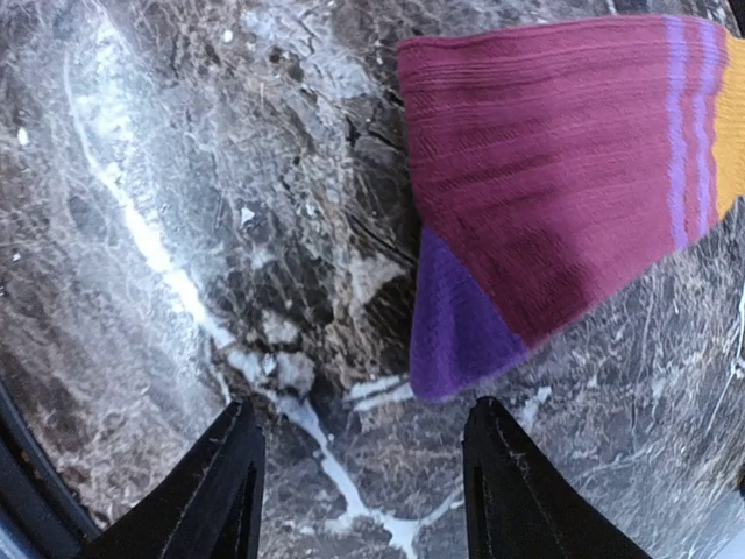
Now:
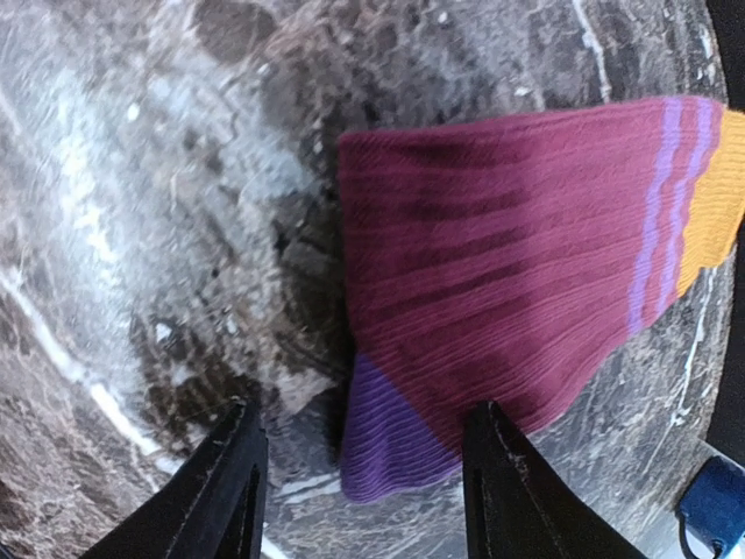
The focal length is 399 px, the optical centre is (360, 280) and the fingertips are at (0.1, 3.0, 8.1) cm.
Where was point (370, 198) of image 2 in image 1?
[424, 85]
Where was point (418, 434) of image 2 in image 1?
[483, 310]
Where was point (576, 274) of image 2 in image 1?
[614, 171]
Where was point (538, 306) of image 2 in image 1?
[582, 195]
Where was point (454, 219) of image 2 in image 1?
[494, 100]
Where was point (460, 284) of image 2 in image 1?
[508, 165]
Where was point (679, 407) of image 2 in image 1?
[737, 355]
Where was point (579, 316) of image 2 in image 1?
[622, 211]
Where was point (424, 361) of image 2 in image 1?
[483, 233]
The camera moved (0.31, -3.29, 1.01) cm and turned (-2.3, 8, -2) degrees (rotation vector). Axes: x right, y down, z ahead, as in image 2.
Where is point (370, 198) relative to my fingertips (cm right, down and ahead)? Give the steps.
Match in image 1: (424, 85)
Lens distortion: too large to triangulate
Estimated depth ≈ 7.4 cm
Right of the camera = (x - centre x) · depth / focal length = (370 - 360) · 7.4 / 399 = 0.2 cm
Down from the camera = (y - centre y) · depth / focal length = (198 - 280) · 7.4 / 399 = -1.5 cm
From the fingertips = (right, down, depth) - fingertips = (0.2, -1.5, 7.4) - (0.1, 3.0, 8.1) = (0.1, -4.5, -0.7) cm
Would the fingertips close on that exact spot? no
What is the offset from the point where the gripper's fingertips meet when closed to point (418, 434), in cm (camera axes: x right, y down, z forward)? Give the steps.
Match in image 1: (483, 310)
Lens distortion: small
Without the rotation = (483, 310) rotated by (2.3, -8, 2) degrees = (423, 296)
Disparity in y = 296 - 434 = -138 px
Pixels from centre = 296 - 280 = 16 px
Depth = (focal length · move down - pixels from centre · move ahead) / disparity = (399 · (-3.29) - 16 · 1.01) / (-138) = (-1312.71 - 16.16) / (-138) = -1328.87 / (-138) = 9.6 cm
Right of the camera ≈ 1.5 cm
Down from the camera ≈ 3.9 cm
From the fingertips = (right, down, depth) - fingertips = (1.5, 3.9, 9.6) - (0.1, 3.0, 8.1) = (1.4, 0.9, 1.5) cm
Would the fingertips close on that exact spot? maybe
